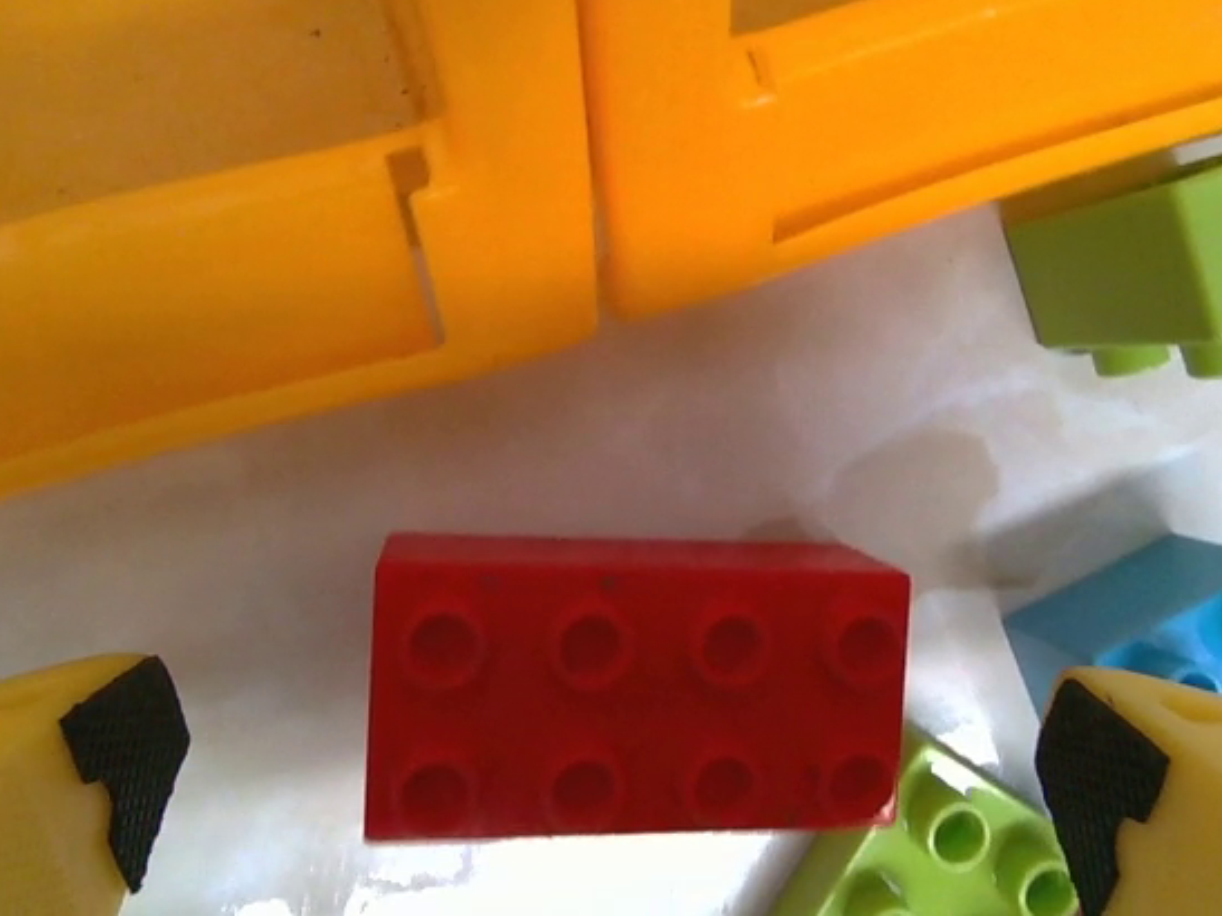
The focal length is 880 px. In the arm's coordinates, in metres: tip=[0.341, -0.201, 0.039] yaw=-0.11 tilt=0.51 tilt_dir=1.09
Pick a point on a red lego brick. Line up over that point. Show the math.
Red lego brick: pixel (637, 682)
Going straight down, the gripper lands at: (599, 695)
Gap right in the picture: about 0.004 m
Gap up in the picture: about 0.000 m
Picture right, in the arm's axes = (cos(yaw), sin(yaw)) = (cos(-0.11), sin(-0.11)) = (0.994, -0.110)
Picture up, in the arm's axes = (-sin(yaw), cos(yaw)) = (0.110, 0.994)
Move = gap right * picture right + gap up * picture up = 0.004 * (0.994, -0.110) + 0.000 * (0.110, 0.994) = (0.004, 0.000) m
Goal = tip + move = (0.341, -0.201) + (0.004, 0.000) = (0.345, -0.201) m
Distance to move = sqrt(0.004^2 + 0.000^2) = 0.004 m
Lined up before moving (within 0.02 m)? 0.004 < 0.02, so yes
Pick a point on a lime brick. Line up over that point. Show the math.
Lime brick: pixel (1182, 258)
Going straight down, the gripper lands at: (599, 695)
Gap right in the picture: about 0.065 m
Gap up in the picture: about 0.049 m
Picture right, in the arm's axes = (cos(yaw), sin(yaw)) = (cos(-0.11), sin(-0.11)) = (0.994, -0.110)
Picture up, in the arm's axes = (-sin(yaw), cos(yaw)) = (0.110, 0.994)
Move = gap right * picture right + gap up * picture up = 0.065 * (0.994, -0.110) + 0.049 * (0.110, 0.994) = (0.070, 0.042) m
Goal = tip + move = (0.341, -0.201) + (0.070, 0.042) = (0.411, -0.159) m
Distance to move = sqrt(0.070^2 + 0.042^2) = 0.082 m
Lined up before moving (within 0.02 m)? 0.082 >= 0.02, so no
